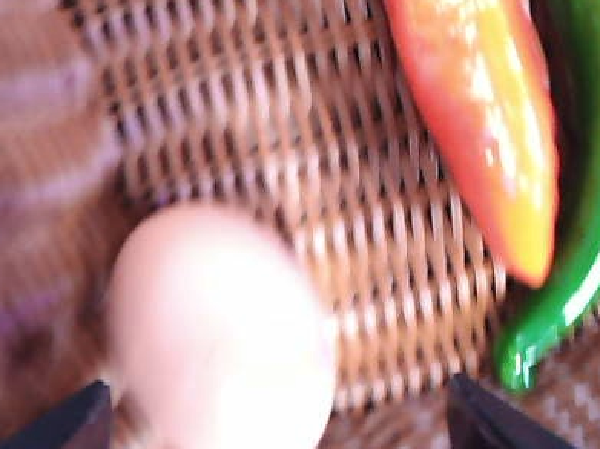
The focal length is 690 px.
Q1. Work out how far the point at (261, 250) is from the camera's viewpoint.
Options: 6 in | 4 in
A1. 6 in

Q2. Determine the distance from the point at (359, 321) to the point at (194, 17). Measure in inches.
A2. 3 in

Q3. Is the point at (184, 385) farther from the camera than the point at (359, 321)?
Options: No | Yes
A3. No

